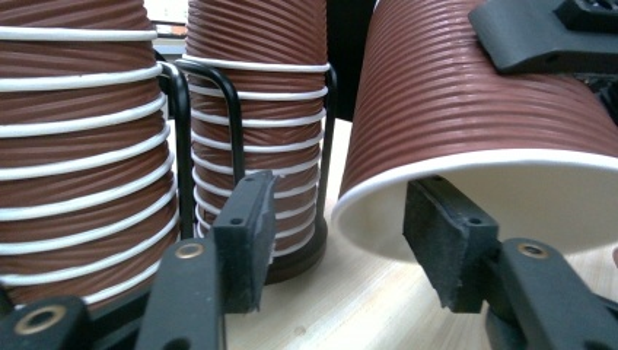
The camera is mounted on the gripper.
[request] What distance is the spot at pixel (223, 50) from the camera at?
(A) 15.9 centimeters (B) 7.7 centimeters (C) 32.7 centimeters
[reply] A
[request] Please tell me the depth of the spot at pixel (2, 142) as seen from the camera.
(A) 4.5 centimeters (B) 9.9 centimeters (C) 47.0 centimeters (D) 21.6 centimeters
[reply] B
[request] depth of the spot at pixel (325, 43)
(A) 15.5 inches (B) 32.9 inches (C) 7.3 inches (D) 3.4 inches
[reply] C
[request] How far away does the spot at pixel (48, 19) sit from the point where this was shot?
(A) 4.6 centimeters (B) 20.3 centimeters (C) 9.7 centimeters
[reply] C
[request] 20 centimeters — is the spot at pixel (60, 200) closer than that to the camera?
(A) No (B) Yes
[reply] B
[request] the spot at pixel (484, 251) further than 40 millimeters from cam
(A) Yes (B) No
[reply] A
